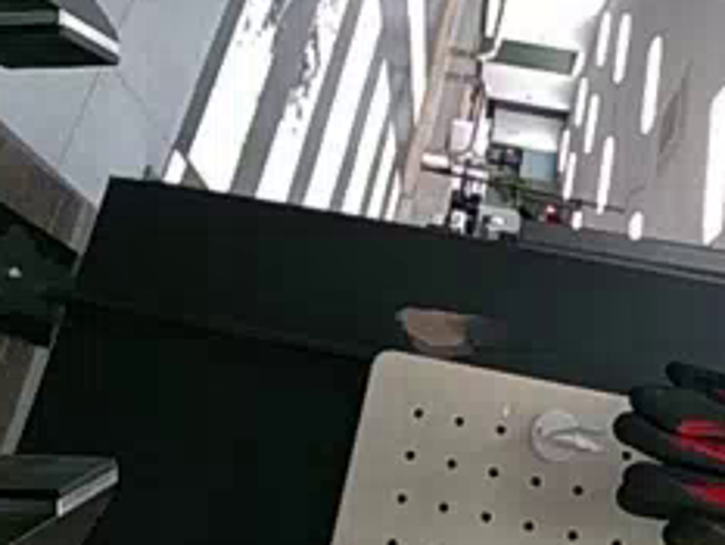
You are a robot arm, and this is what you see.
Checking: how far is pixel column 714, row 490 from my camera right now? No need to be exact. 1 ft
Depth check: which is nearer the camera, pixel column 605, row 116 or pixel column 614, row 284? Pixel column 614, row 284
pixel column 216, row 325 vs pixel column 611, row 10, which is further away Pixel column 611, row 10
